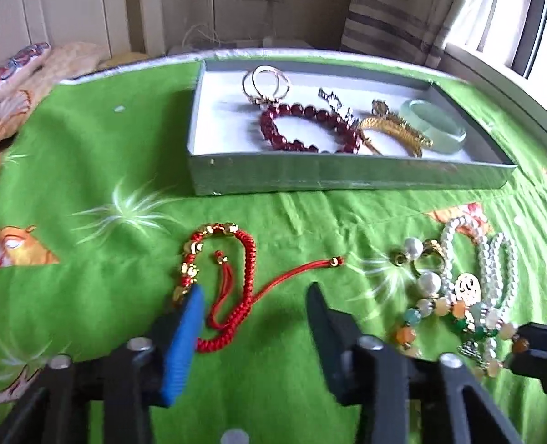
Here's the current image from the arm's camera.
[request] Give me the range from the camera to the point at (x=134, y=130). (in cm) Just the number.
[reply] 21.2
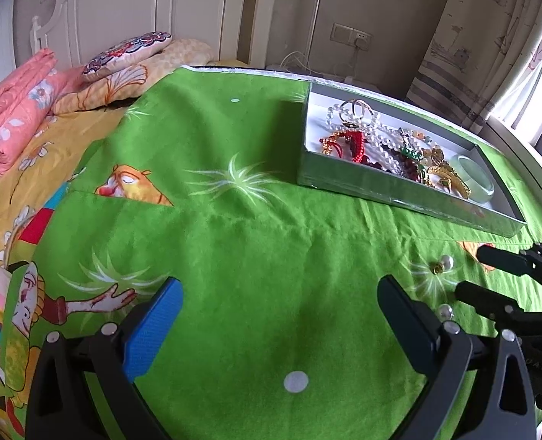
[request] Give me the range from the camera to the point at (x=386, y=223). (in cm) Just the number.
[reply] 16.6
